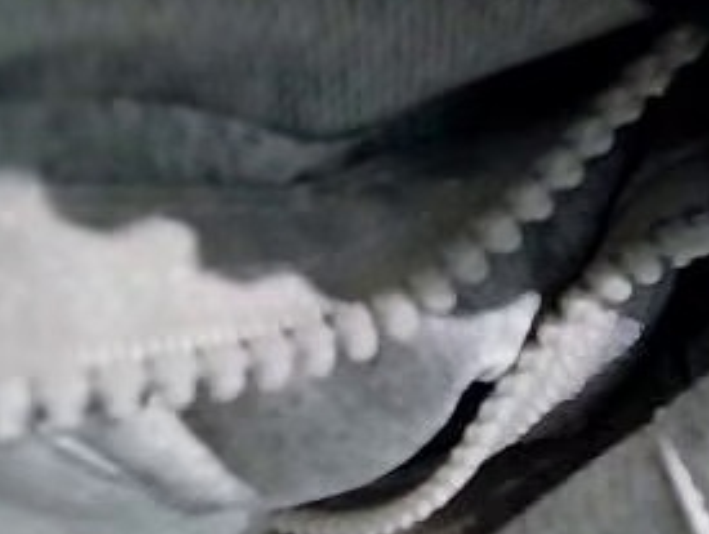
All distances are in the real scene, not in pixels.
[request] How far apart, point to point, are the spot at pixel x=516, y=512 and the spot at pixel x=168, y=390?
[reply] The distance is about 4.8cm.
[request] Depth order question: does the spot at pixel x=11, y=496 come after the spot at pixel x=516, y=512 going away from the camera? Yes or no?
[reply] no
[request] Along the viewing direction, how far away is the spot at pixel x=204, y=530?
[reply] 8.9cm.
